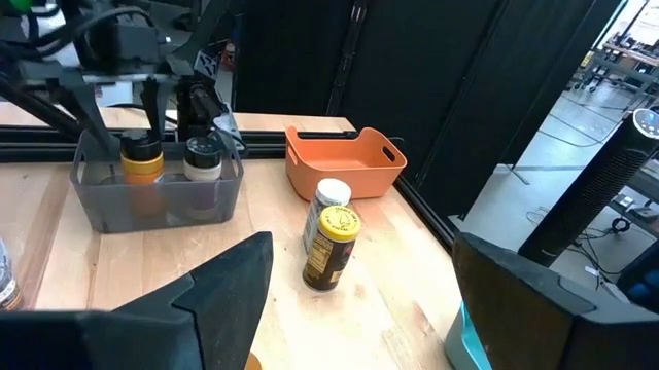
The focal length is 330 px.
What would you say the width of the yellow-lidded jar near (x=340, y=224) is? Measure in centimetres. 4.8 cm
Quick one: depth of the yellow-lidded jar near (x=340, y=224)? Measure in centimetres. 38.0 cm
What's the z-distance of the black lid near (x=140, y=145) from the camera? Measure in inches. 15.1 in
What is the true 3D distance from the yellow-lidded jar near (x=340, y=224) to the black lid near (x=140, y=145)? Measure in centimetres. 24.9 cm
